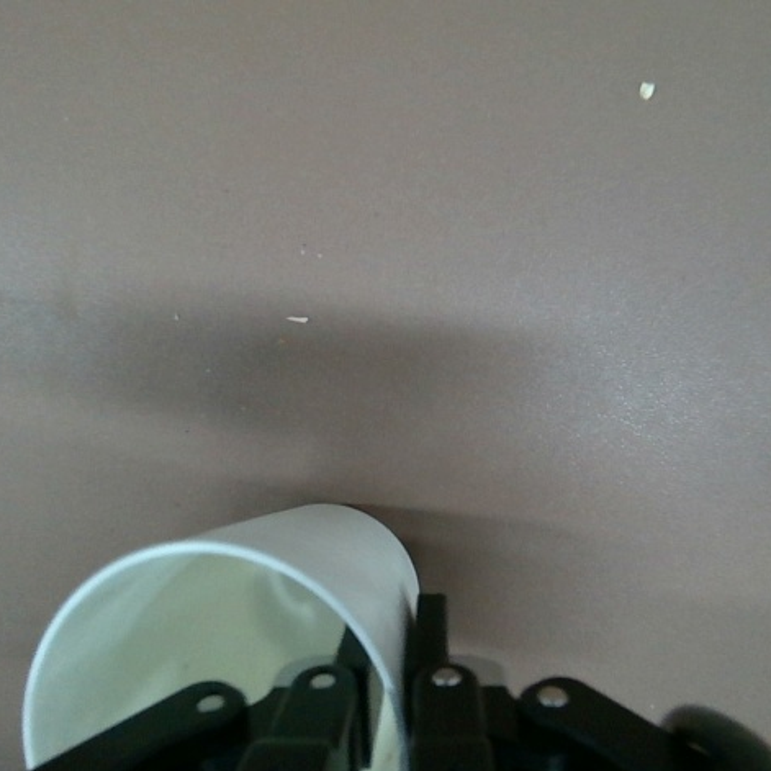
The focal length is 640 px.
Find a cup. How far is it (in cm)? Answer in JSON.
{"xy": [231, 604], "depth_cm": 19.0}
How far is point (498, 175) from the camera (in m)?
0.189
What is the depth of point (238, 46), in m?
0.192
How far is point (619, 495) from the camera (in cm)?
19.0
